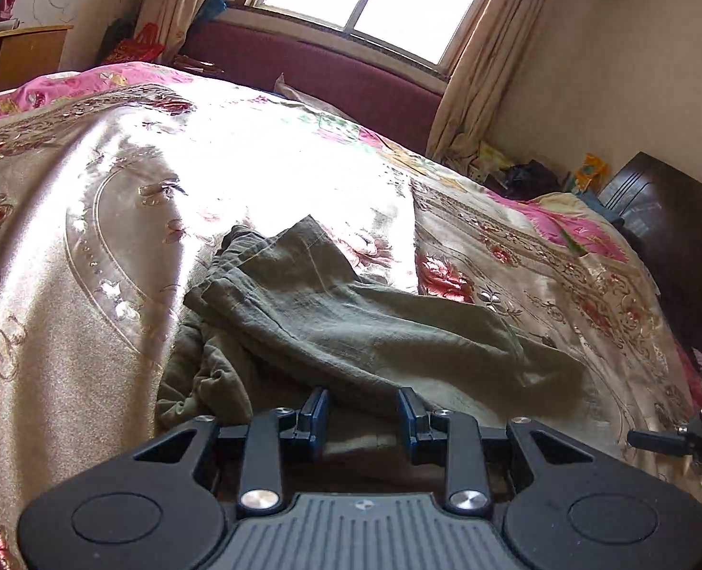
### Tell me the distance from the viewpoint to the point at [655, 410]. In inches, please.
The camera is separated from the point at [655, 410] by 16 in.

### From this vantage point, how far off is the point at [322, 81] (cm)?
From the viewpoint of this photo, the point at [322, 81] is 188 cm away.

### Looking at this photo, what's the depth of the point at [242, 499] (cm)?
The distance from the camera to the point at [242, 499] is 6 cm.

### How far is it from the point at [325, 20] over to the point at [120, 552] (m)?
A straight line from the point at [325, 20] to the point at [120, 552] would be 2.62 m long.

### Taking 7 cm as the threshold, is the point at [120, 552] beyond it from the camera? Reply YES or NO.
NO

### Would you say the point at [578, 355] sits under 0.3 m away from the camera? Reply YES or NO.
NO

